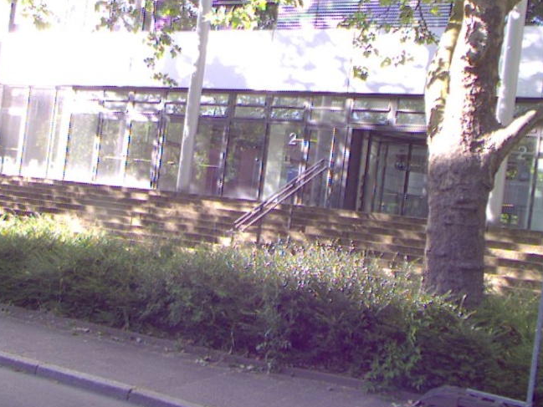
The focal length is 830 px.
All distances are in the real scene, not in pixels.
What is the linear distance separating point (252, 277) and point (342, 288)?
45.5 inches

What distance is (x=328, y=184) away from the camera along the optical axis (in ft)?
75.5

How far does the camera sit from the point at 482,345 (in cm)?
799

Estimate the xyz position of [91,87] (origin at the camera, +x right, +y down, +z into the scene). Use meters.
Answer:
(-5.99, -3.70, 27.09)

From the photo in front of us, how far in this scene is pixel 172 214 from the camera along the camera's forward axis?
19014mm

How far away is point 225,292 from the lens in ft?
31.3

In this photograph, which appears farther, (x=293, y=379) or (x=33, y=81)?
(x=33, y=81)

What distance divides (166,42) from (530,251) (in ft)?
25.5

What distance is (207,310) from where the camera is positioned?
933 centimetres

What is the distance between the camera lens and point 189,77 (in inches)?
991

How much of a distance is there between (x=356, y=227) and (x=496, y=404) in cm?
992

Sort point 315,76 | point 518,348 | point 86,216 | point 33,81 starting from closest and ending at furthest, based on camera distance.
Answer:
point 518,348
point 86,216
point 315,76
point 33,81

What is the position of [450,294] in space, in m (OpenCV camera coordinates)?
(1.82, 0.90, 8.65)

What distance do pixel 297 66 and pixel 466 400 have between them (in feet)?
55.9

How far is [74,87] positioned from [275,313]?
67.5 ft

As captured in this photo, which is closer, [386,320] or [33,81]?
[386,320]

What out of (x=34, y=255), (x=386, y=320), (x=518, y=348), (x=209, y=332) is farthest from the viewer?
(x=34, y=255)

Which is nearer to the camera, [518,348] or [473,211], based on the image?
[518,348]

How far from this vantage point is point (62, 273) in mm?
10603

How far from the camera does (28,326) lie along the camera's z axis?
9.89 m

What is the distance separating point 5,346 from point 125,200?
11.6 metres

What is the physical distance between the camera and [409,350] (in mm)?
8307

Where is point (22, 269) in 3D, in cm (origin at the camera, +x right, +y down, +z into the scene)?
(-344, 88, 1112)
